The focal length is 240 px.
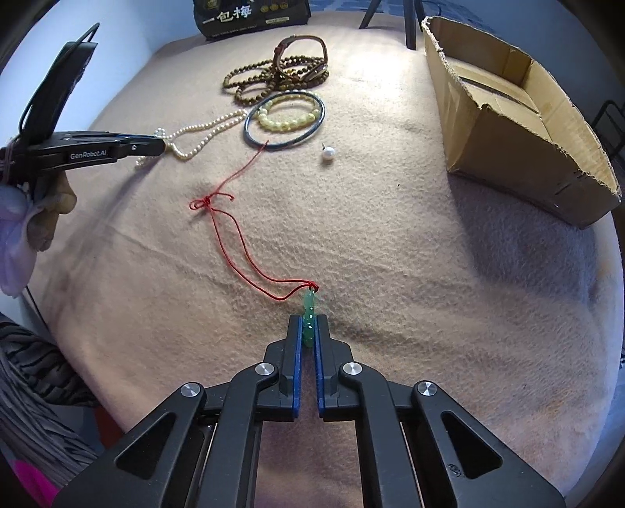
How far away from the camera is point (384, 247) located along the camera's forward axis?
13.3 cm

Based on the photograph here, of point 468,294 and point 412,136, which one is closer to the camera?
point 468,294

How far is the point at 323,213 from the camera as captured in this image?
14.5 cm

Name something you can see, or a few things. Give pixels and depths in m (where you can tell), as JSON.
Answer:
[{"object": "tan blanket", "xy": [390, 234], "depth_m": 0.135}, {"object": "torn cardboard box", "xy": [508, 117]}]

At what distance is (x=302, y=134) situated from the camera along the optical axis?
17.2cm

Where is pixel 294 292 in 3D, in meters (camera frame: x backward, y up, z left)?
(-0.132, -0.018, 0.007)

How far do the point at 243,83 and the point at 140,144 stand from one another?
0.434 feet

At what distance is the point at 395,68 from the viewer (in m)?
0.196

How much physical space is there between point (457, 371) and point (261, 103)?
26.0cm

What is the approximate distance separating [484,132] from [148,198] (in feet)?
0.847

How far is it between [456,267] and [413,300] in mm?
34

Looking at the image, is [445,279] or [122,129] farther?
[122,129]

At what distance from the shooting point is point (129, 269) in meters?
0.159

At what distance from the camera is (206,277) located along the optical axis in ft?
0.473

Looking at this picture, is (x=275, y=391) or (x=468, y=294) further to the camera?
(x=468, y=294)

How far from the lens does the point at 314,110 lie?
174 millimetres

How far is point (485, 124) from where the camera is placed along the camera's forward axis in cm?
8.6

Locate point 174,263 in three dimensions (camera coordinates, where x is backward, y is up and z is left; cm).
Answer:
(-15.2, -0.2, 9.4)
